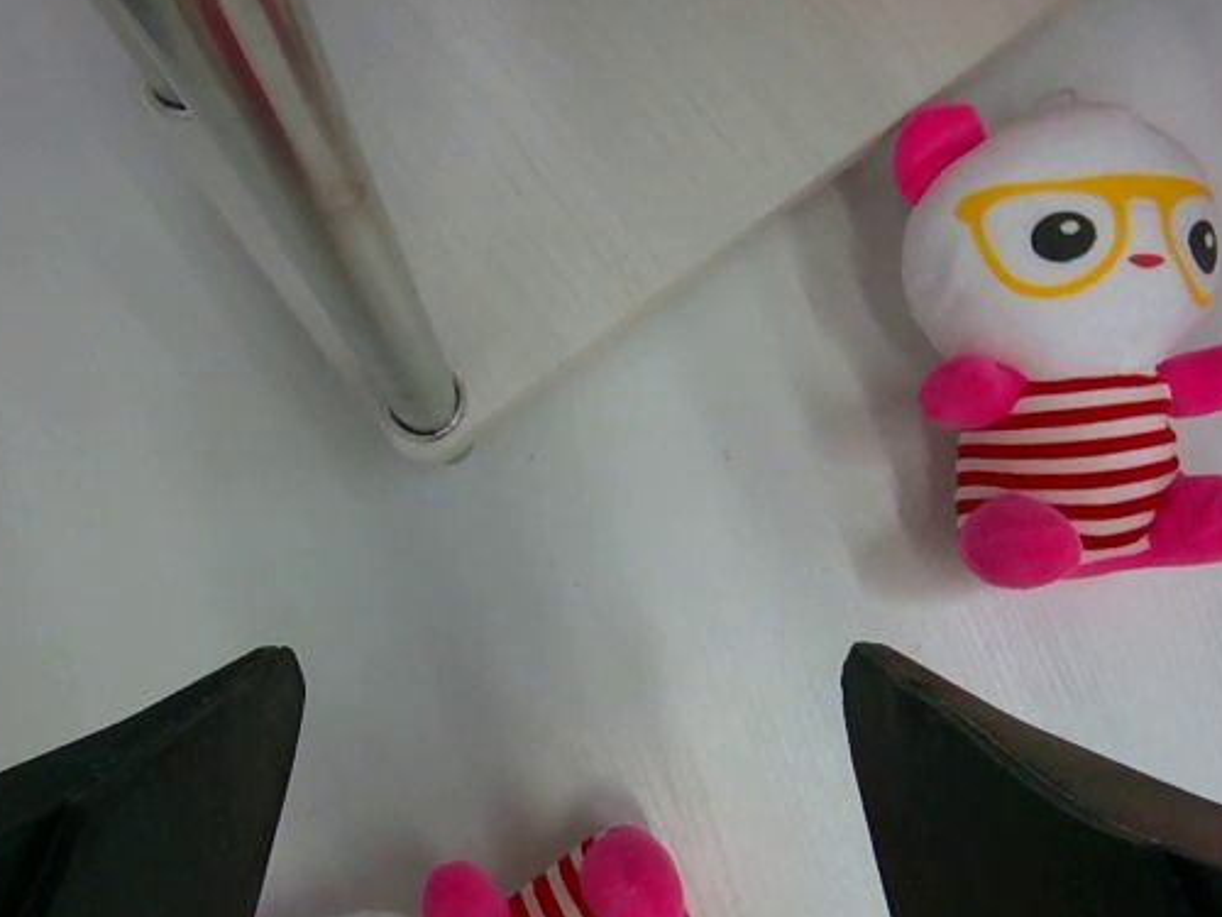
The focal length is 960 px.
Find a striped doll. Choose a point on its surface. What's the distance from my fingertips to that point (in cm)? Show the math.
Where the fingertips would meet: at (568, 672), depth ≈ 14.9 cm
Striped doll: at (1064, 228), depth ≈ 34.8 cm
Ahead = object depth − fingertip depth = 34.8 − 14.9 = 19.9 cm
Right of the fingertips ≈ 18.3 cm
Down from the fingertips ≈ -13.7 cm
Total distance = √(ahead² + right² + down²) = √(19.9² + 18.3² + (-13.7)²) = 30.3 cm
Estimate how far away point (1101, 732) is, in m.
0.409
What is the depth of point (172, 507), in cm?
41.6
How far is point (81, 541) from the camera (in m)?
0.415
